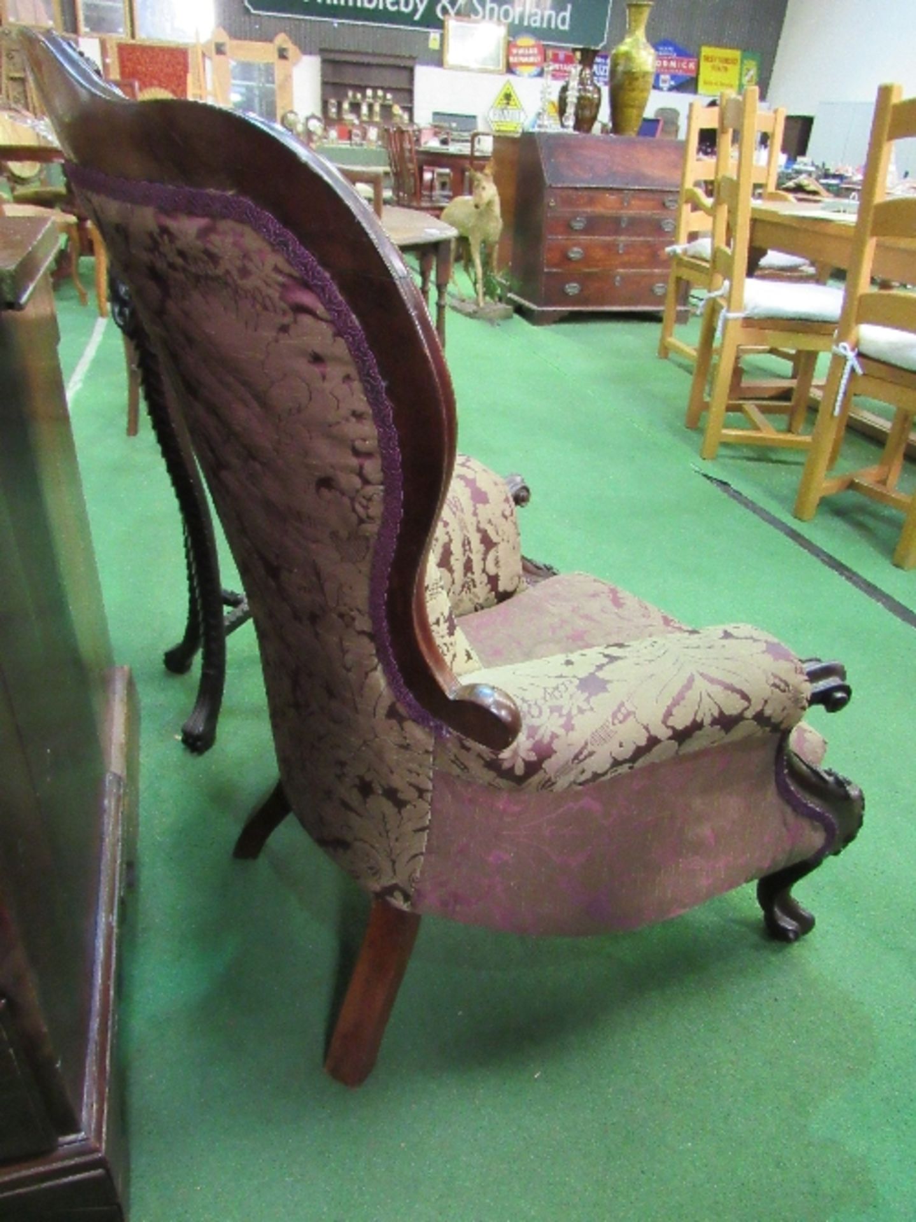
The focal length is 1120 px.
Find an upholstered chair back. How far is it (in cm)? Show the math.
Pixel: (297, 439)
Edge pixels: (187, 103), (407, 891)
Size in pixels = sqrt((407 - 187)**2 + (891 - 103)**2) = 818 px
True size ~ 65.0 cm
Distance from the camera = focal length * true size / size in pixels = 1120 * 65.0 / 818 = 89.0 cm
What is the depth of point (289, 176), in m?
0.754
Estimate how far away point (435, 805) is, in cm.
111.2
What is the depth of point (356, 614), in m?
0.967
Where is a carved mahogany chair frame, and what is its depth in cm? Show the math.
Pixel: (401, 541)
Edge pixels: (63, 43), (651, 916)
Size in pixels = sqrt((651 - 63)**2 + (916 - 43)**2) = 1053 px
True size ~ 85.9 cm
Distance from the camera = focal length * true size / size in pixels = 1120 * 85.9 / 1053 = 91.4 cm
